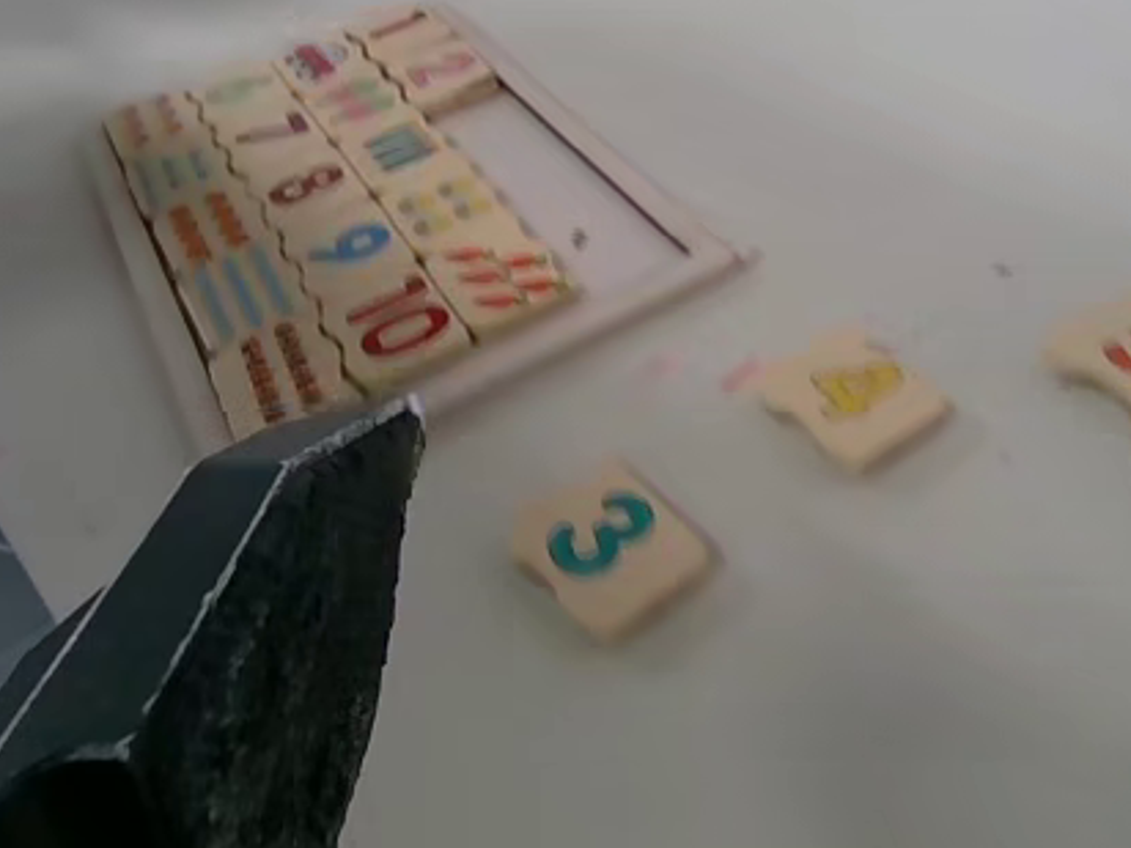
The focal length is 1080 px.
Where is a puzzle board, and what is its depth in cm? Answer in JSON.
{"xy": [264, 325], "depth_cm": 26.1}
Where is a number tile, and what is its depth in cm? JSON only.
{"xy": [608, 544], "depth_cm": 20.4}
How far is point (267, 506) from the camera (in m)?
0.070
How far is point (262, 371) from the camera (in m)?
0.249
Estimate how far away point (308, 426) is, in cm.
8.6
